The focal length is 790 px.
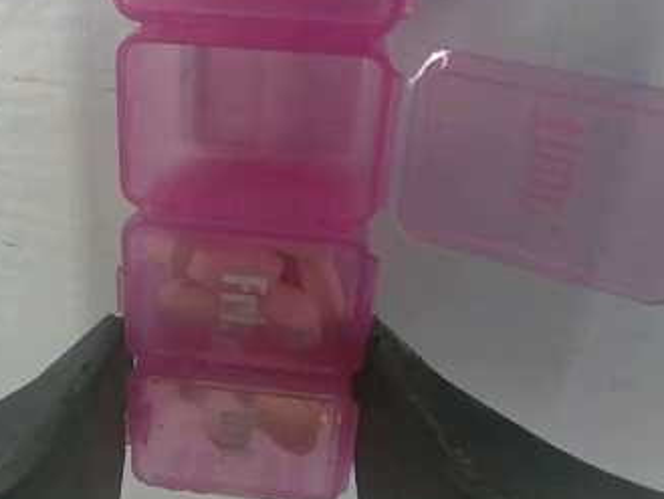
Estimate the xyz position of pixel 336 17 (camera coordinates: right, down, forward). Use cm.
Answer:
(0.0, -3.0, 10.2)

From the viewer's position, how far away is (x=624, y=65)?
0.419 ft

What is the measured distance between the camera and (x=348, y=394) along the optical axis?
130 mm

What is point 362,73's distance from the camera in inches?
4.27

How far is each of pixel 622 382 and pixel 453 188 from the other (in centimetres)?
5.6

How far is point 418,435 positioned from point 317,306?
0.035 meters

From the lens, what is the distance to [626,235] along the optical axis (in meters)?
0.140

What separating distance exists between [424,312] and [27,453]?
0.281 feet

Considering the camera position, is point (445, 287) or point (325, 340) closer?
point (325, 340)

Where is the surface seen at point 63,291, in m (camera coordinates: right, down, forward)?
(-0.052, 0.008, 0.148)

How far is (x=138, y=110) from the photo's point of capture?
0.111 meters

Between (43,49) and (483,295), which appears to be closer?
(43,49)

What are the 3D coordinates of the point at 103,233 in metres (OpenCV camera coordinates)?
(-0.042, -0.003, 0.142)

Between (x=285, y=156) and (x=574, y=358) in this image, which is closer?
(x=285, y=156)

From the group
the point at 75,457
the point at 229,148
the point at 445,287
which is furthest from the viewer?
the point at 445,287

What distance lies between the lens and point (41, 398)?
0.321 feet

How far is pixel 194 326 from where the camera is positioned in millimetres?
124

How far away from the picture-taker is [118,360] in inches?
4.89

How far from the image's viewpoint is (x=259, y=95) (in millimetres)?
110

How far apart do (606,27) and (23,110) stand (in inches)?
3.76

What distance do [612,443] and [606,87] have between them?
0.249 ft

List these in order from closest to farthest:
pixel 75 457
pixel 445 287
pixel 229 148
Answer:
1. pixel 75 457
2. pixel 229 148
3. pixel 445 287

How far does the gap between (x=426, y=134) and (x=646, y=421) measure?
0.078 meters
